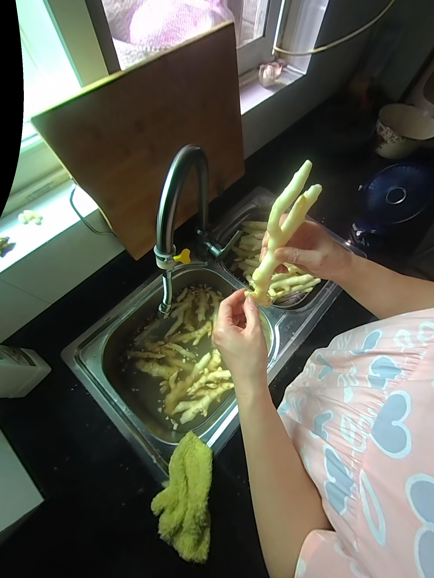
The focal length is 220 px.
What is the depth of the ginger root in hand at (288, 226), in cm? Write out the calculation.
Opposite edges: (312, 163), (251, 297)
True size ≈ 18.3 cm
Apparent size = √((312 - 251)² + (297 - 163)²) = 147 px
Distance from the camera = focal length × true size / apparent size = 220 × 18.3 / 147 = 27.4 cm
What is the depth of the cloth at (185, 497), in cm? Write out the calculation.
Opposite edges: (189, 432), (184, 560)
True size ≈ 24.4 cm
Apparent size = √((189 - 184)² + (560 - 432)²) = 128 px
Distance from the camera = focal length × true size / apparent size = 220 × 24.4 / 128 = 41.9 cm
